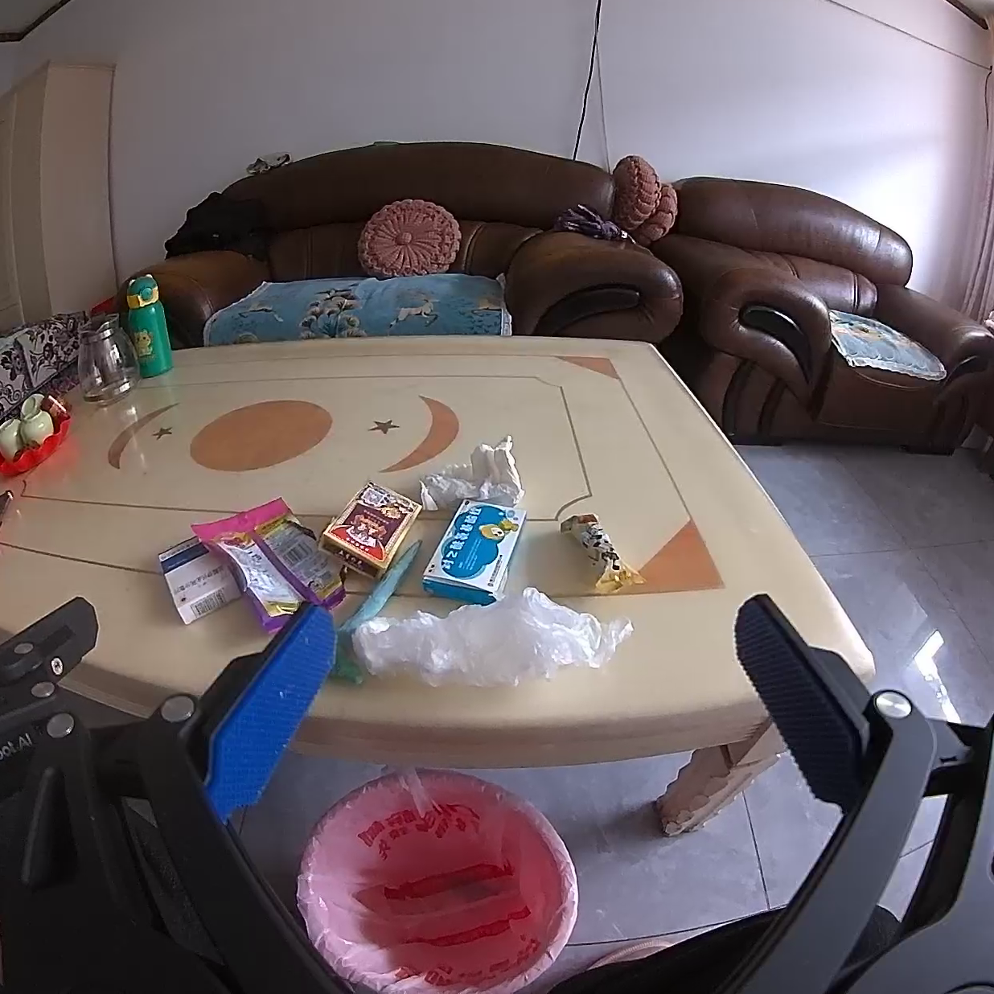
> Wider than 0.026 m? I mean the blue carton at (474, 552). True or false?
True
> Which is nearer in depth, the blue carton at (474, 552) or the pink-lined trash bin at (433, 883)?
Looks like the blue carton.
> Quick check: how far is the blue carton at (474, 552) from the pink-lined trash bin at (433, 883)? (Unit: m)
0.510 m
